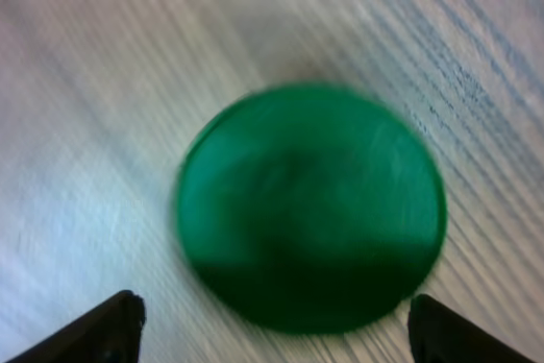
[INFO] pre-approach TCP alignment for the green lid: 0.007 m right, 0.036 m up
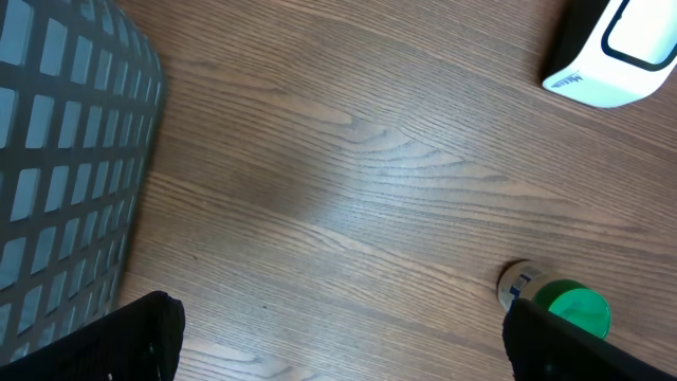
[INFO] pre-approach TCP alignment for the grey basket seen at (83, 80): 0.141 m left, 0.044 m up
